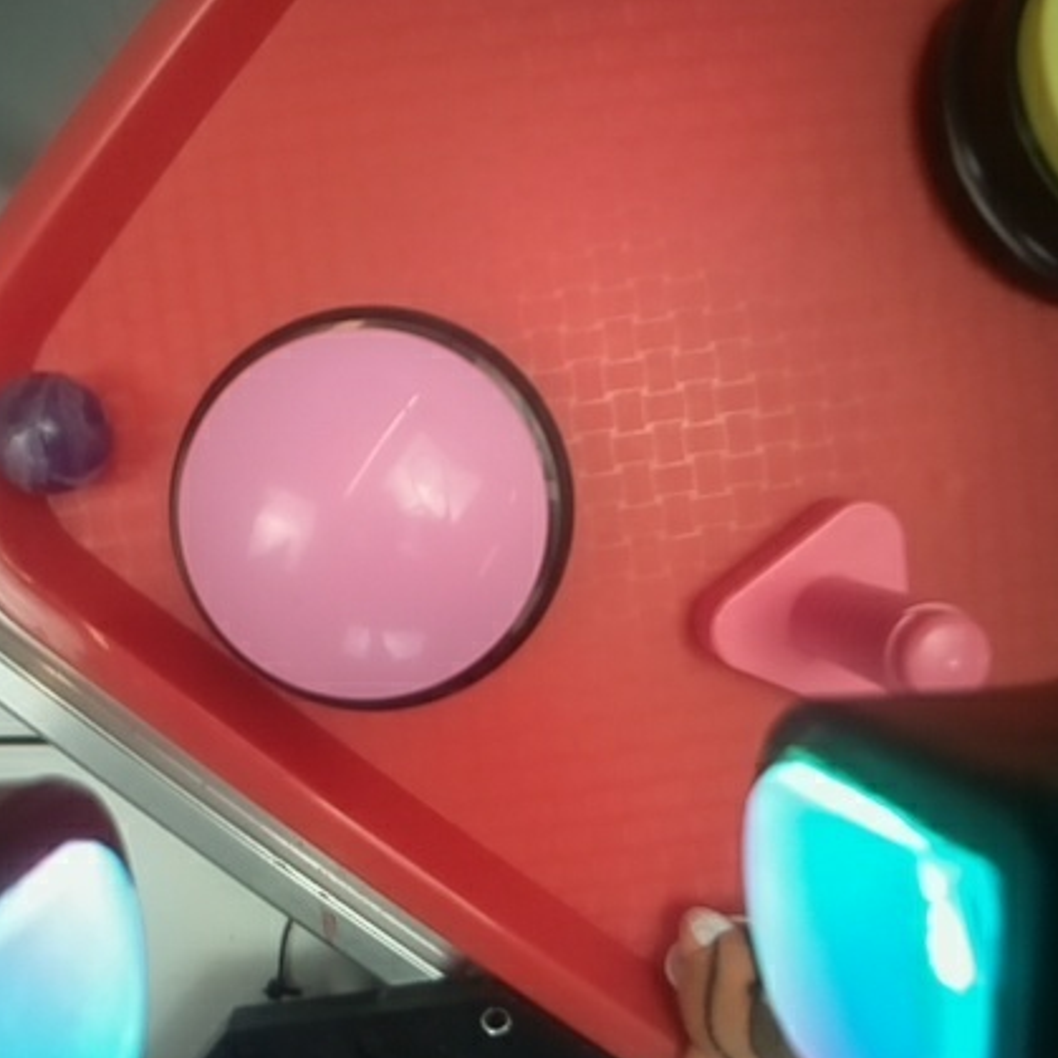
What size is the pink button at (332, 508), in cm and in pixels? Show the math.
Actual size ≈ 7.3 cm
Endpoints: (175, 508), (569, 508)
Apparent size = 569 − 175 = 394 px
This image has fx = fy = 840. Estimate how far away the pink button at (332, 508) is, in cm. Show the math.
Distance = focal length × actual size ÷ apparent size = 840 × 7.3 ÷ 394 = 15.6 cm
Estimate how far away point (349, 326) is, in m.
0.150
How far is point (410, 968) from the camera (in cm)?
18.6
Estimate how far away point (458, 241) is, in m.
0.181
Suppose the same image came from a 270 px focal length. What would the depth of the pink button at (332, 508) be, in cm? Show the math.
Distance = focal length × actual size ÷ apparent size = 270 × 7.3 ÷ 394 = 5.0 cm
